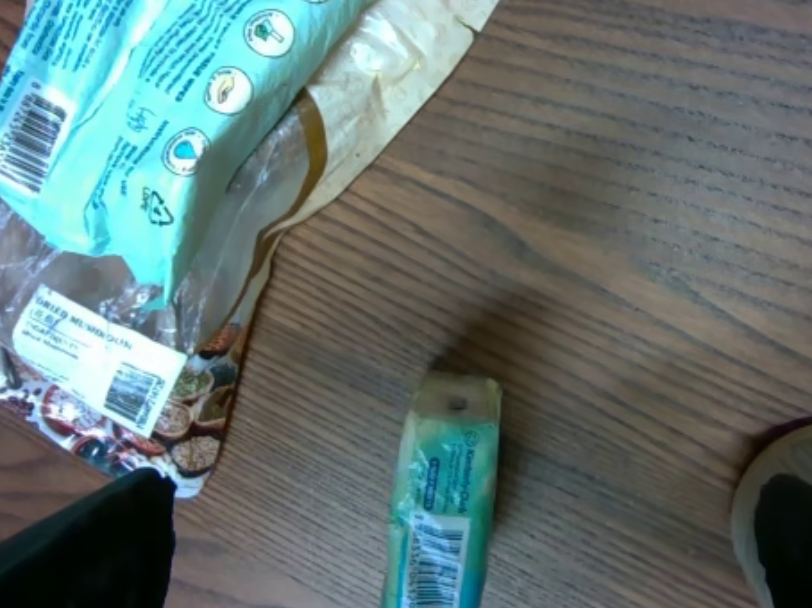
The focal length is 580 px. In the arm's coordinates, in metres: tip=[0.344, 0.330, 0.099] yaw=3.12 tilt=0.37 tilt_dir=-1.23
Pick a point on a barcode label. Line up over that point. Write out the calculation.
Barcode label: pixel (439, 542)
Going straight down, the gripper lands at: (523, 364)
Error right in the image ≈ -0.019 m
Error up in the image ≈ -0.037 m
Image right, in the arm's axes = (cos(yaw), sin(yaw)) = (cos(3.12), sin(3.12)) = (-1.000, 0.022)
Image up, in the arm's axes = (-sin(yaw), cos(yaw)) = (-0.022, -1.000)
Move = error right × image right + error up × image up = -0.019 × (-1.000, 0.022) + (-0.037) × (-0.022, -1.000) = (0.020, 0.037) m
New position = tip + move = (0.344, 0.330) + (0.020, 0.037) = (0.364, 0.367) m
Length of the move = √(0.020² + 0.037²) = 0.042 m
Already lined up (within 0.02 m)? 0.042 ≥ 0.02, so no
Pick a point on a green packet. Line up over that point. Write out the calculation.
Green packet: pixel (451, 437)
Going straight down, the gripper lands at: (523, 364)
Error right in the image ≈ -0.016 m
Error up in the image ≈ -0.009 m
Image right, in the arm's axes = (cos(yaw), sin(yaw)) = (cos(3.12), sin(3.12)) = (-1.000, 0.022)
Image up, in the arm's axes = (-sin(yaw), cos(yaw)) = (-0.022, -1.000)
Move = error right × image right + error up × image up = -0.016 × (-1.000, 0.022) + (-0.009) × (-0.022, -1.000) = (0.016, 0.009) m
New position = tip + move = (0.344, 0.330) + (0.016, 0.009) = (0.360, 0.339) m
Length of the move = √(0.016² + 0.009²) = 0.018 m
Already lined up (within 0.02 m)? 0.018 < 0.02, so yes
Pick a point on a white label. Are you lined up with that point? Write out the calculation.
White label: pixel (109, 365)
Going straight down, the gripper lands at: (523, 364)
Error right in the image ≈ -0.130 m
Error up in the image ≈ 0.002 m
Image right, in the arm's axes = (cos(yaw), sin(yaw)) = (cos(3.12), sin(3.12)) = (-1.000, 0.022)
Image up, in the arm's axes = (-sin(yaw), cos(yaw)) = (-0.022, -1.000)
Move = error right × image right + error up × image up = -0.130 × (-1.000, 0.022) + 0.002 × (-0.022, -1.000) = (0.130, -0.005) m
New position = tip + move = (0.344, 0.330) + (0.130, -0.005) = (0.474, 0.325) m
Length of the move = √(0.130² + (-0.005)²) = 0.130 m
Lined up (within 0.02 m)? 0.130 ≥ 0.02, so no
